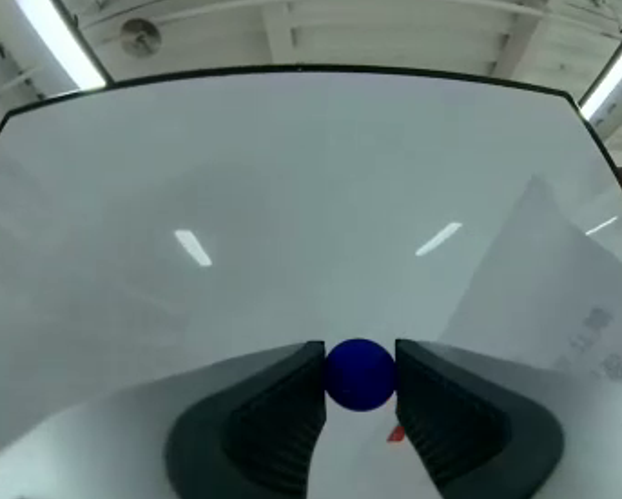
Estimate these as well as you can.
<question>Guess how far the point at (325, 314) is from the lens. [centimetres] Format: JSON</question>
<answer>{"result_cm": 24.6}</answer>
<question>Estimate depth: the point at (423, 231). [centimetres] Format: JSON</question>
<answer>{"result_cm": 26.8}</answer>
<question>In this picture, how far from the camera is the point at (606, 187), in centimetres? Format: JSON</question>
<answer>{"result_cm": 27.8}</answer>
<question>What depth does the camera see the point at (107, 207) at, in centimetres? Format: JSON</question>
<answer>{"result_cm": 28.9}</answer>
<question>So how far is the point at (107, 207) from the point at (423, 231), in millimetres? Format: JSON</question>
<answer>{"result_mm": 356}</answer>
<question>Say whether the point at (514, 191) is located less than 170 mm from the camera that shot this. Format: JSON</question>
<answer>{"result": false}</answer>
